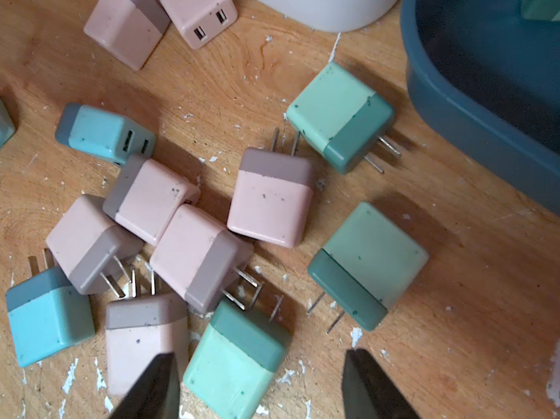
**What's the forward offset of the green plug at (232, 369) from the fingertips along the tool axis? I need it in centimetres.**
5.0 cm in the pointing direction.

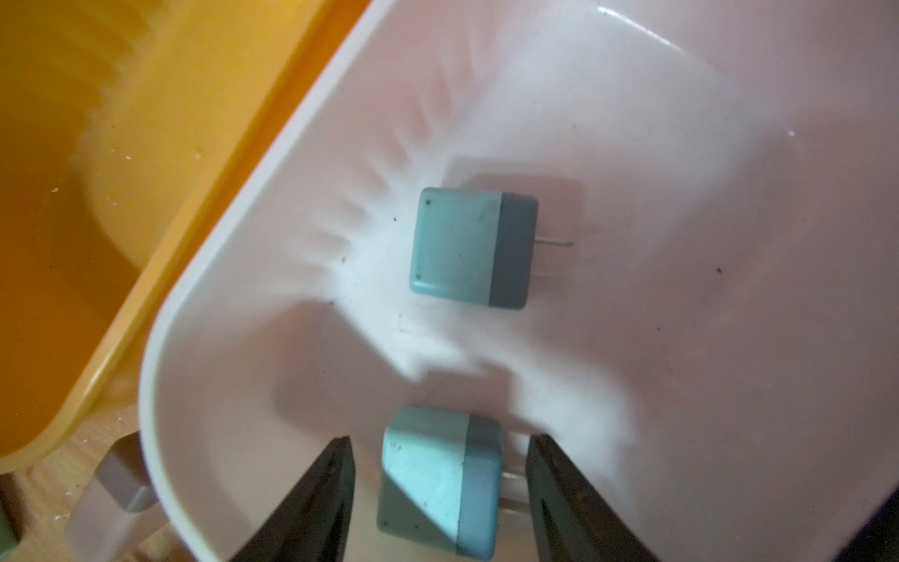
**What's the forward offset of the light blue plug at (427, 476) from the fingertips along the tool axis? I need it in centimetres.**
1.1 cm in the pointing direction.

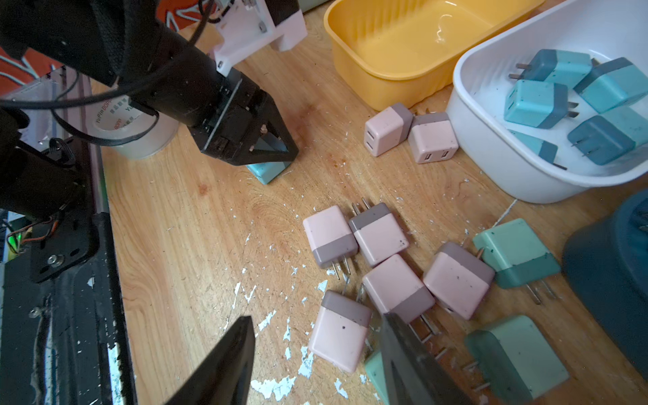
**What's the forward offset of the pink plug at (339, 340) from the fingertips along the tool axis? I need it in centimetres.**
5.0 cm in the pointing direction.

